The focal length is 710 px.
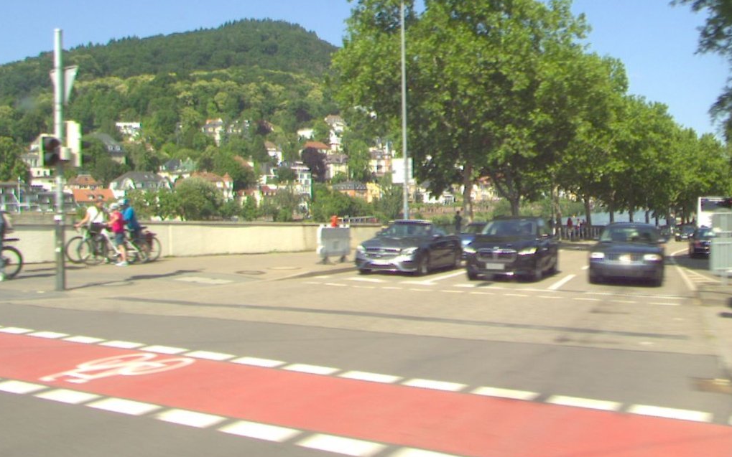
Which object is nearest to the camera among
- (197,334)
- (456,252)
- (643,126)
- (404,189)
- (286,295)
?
(197,334)

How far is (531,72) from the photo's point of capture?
1370 inches

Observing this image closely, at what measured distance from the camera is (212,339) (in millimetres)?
8934

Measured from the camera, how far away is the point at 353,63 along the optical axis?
35138 millimetres

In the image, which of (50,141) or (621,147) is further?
(621,147)

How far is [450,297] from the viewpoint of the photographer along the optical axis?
13296 millimetres

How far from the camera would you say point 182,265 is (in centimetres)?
1913

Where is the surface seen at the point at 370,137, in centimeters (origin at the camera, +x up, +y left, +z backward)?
(456, -32, -3670)

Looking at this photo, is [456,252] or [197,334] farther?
[456,252]

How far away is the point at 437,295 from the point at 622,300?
11.7 ft

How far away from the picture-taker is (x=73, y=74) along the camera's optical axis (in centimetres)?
1443

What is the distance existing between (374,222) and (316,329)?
73.2 ft

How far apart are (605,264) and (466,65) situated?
697 inches

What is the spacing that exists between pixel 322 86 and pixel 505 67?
11.6 meters

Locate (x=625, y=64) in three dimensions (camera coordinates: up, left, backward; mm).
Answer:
(12113, -19927, -51750)

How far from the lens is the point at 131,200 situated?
20.4 m

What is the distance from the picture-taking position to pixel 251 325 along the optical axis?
9.96 meters

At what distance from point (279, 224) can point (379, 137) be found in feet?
36.8

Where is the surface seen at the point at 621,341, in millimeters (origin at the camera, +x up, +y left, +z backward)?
(-1366, -3204, -8558)

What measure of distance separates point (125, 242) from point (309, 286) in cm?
709

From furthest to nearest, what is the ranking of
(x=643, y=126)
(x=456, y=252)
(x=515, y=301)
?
1. (x=643, y=126)
2. (x=456, y=252)
3. (x=515, y=301)

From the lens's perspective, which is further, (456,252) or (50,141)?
(456,252)

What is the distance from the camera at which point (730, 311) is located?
1138 centimetres
